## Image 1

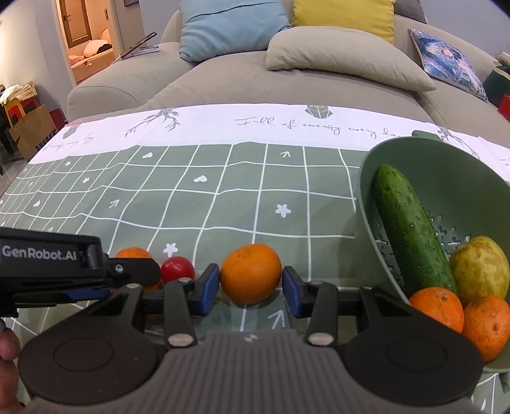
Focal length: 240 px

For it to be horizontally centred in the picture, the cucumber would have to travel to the left.
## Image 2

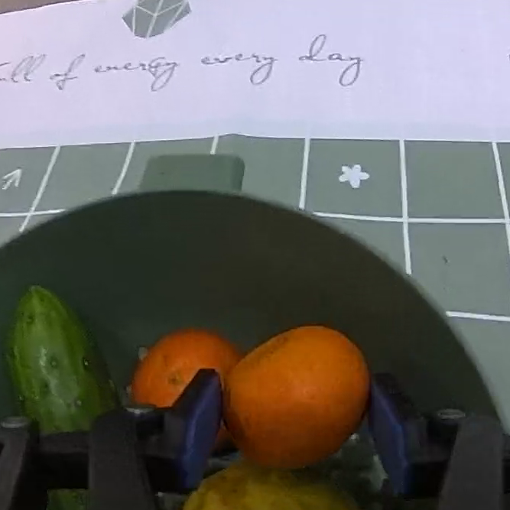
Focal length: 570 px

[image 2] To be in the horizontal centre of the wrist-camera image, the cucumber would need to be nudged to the right.
